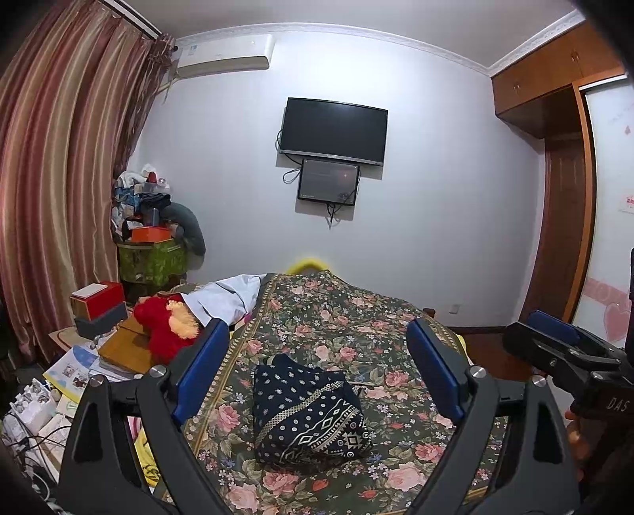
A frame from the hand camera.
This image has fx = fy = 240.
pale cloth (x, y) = x=226, y=297
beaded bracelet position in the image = not in the image
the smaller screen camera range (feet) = 5.3
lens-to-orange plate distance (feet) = orange plate not found
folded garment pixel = x=309, y=412
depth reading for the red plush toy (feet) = 1.9
